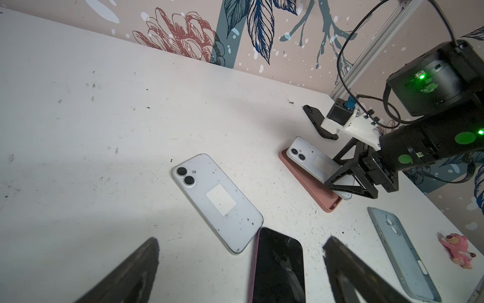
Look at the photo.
Suppose the camera sits at the origin with axes x right, y down, z forward. Where, in mm, is the white-edged phone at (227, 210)?
Answer:
(-19, 85, 245)
